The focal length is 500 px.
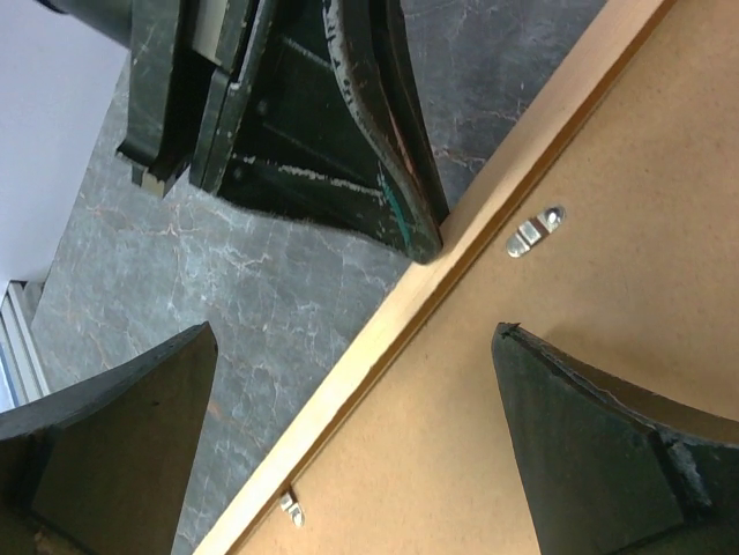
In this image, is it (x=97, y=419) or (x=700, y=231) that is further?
(x=700, y=231)

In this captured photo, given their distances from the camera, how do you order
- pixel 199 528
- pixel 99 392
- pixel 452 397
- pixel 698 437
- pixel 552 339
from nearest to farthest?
pixel 698 437, pixel 99 392, pixel 552 339, pixel 452 397, pixel 199 528

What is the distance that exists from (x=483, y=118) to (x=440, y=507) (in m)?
0.150

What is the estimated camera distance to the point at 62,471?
0.072 metres

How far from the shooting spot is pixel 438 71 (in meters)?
0.215

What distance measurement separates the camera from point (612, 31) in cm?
15.2

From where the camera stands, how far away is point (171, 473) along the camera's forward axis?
0.114m

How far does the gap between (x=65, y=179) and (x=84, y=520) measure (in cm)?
54.3

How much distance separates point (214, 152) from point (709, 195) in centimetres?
14.0

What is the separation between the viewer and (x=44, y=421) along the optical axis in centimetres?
7.5

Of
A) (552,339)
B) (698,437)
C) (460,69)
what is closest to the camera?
(698,437)

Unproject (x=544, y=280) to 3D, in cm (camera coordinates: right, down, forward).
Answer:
(5.8, 0.1, 16.8)

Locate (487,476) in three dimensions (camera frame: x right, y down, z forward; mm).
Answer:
(41, 69, 174)

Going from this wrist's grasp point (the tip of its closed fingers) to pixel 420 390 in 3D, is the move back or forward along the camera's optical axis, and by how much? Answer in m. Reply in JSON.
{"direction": "forward", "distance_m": 0.045}

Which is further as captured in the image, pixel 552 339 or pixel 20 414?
pixel 552 339

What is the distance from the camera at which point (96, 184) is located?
0.424 metres

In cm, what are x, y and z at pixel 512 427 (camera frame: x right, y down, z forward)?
(3.8, 4.0, 13.4)

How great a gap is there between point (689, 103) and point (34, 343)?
557mm

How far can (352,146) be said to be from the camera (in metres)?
0.148

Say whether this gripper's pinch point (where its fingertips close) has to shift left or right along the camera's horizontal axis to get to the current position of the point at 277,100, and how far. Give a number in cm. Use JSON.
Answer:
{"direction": "left", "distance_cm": 2.1}

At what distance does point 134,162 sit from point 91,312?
1.069 feet

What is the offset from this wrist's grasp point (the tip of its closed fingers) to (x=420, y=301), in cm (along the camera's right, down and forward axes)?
(2.4, -0.8, 3.7)

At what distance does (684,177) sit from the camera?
0.476ft

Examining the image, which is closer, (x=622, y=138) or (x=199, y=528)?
(x=622, y=138)

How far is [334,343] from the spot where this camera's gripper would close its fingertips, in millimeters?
90

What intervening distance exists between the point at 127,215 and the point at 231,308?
0.157 metres

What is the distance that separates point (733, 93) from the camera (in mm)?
139
